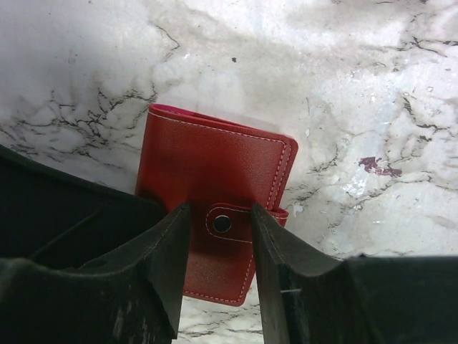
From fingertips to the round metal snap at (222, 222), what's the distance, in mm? 6
